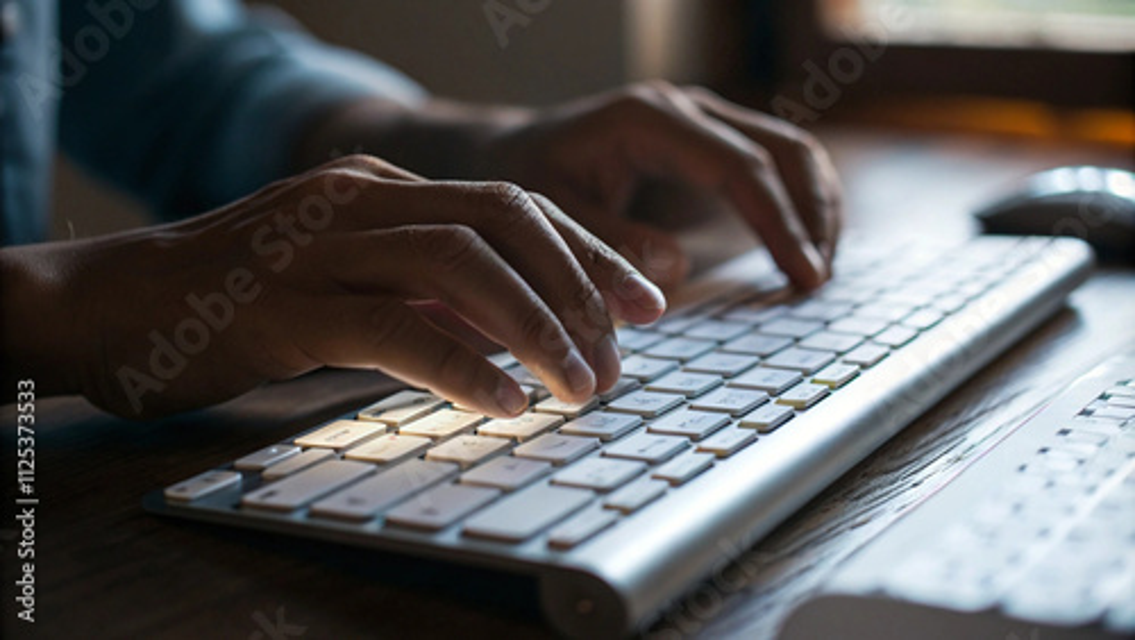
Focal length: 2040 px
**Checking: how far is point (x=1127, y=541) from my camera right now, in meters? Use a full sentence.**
The z-distance from the camera to point (x=1127, y=541) is 0.402 meters.

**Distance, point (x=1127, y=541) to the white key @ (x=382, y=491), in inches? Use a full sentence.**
As the crow flies, point (x=1127, y=541) to the white key @ (x=382, y=491) is 6.1 inches.

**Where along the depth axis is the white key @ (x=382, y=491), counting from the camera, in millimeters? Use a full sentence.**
The distance from the camera to the white key @ (x=382, y=491) is 438 millimeters.

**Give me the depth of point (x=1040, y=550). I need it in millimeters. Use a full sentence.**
Relative to the camera, point (x=1040, y=550) sits at a depth of 399 millimeters.

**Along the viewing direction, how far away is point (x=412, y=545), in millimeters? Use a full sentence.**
From the viewpoint of this photo, point (x=412, y=545) is 418 millimeters away.

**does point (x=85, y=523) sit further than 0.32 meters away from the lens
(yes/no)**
Yes.

